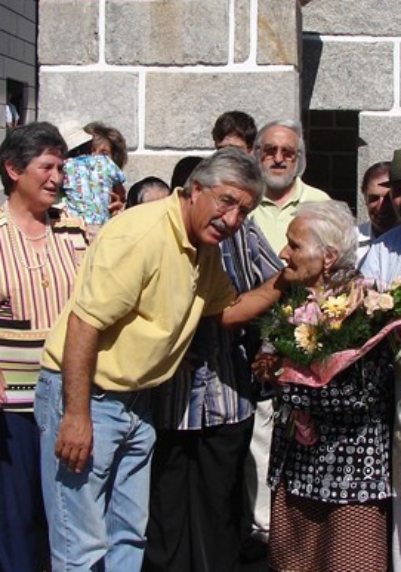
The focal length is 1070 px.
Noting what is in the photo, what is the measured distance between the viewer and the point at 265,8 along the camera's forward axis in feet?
16.7

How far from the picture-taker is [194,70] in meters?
5.17

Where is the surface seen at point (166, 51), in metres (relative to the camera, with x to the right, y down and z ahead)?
(-0.17, -1.14, 5.16)

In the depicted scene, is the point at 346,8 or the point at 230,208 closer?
the point at 230,208

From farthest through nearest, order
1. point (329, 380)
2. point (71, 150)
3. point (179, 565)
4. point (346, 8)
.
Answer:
point (346, 8) → point (71, 150) → point (179, 565) → point (329, 380)

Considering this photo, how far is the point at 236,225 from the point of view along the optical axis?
340 centimetres

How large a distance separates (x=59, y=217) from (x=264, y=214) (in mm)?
915

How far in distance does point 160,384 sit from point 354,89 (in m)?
2.82

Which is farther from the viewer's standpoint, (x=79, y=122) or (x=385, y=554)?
(x=79, y=122)

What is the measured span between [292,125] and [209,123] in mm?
719

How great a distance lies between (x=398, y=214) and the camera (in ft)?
14.3

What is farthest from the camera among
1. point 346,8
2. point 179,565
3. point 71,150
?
point 346,8

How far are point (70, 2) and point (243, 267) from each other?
2.01m

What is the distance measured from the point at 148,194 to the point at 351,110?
68.5 inches

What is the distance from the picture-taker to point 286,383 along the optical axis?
3.43 m

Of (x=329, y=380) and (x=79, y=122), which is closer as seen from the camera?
(x=329, y=380)

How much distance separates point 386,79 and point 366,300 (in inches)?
114

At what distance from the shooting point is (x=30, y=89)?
21.6 metres

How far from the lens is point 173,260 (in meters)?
3.43

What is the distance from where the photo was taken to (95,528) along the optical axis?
361cm

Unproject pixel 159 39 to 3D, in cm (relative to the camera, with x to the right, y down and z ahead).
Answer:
(-20, -120, 516)

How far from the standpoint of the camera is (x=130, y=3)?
5.17 metres

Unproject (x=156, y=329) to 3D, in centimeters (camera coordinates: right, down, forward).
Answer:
(-14, 14, 345)
